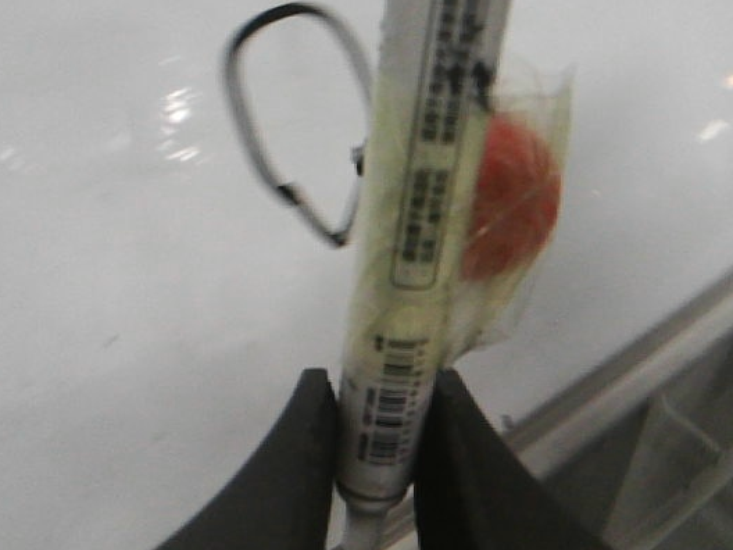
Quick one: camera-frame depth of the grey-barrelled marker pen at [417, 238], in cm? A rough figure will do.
Somewhere near 9 cm.
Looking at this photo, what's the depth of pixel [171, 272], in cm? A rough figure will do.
Pixel [171, 272] sits about 18 cm away.
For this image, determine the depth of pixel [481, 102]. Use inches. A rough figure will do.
Roughly 3 in from the viewpoint.
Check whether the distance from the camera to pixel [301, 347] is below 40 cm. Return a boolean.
true
